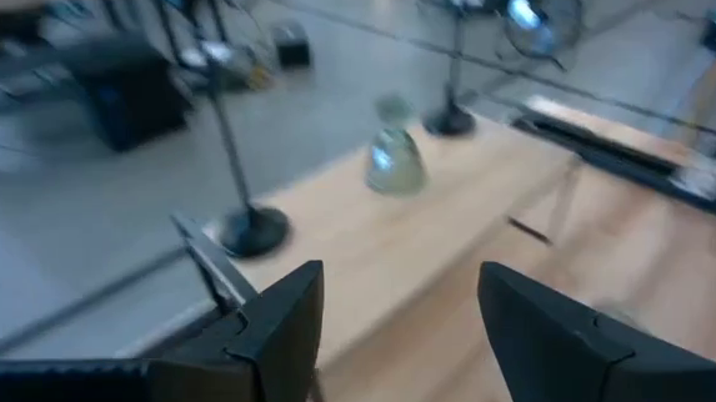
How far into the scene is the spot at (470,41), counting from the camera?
3.45 m.
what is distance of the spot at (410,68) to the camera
3.06 m.
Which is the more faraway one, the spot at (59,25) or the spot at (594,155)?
The spot at (59,25).
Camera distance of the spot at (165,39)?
3.01 m.
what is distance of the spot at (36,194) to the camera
2.07 m.
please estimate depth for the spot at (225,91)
2.89 m.
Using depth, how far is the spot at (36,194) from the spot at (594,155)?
2.47 m.
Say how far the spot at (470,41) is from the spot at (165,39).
2.42 m.
